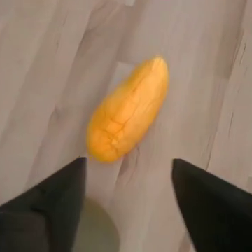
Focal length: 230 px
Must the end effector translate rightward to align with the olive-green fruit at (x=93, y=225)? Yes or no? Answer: no
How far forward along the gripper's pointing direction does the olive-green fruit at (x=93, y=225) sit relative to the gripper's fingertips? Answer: approximately 89 millimeters
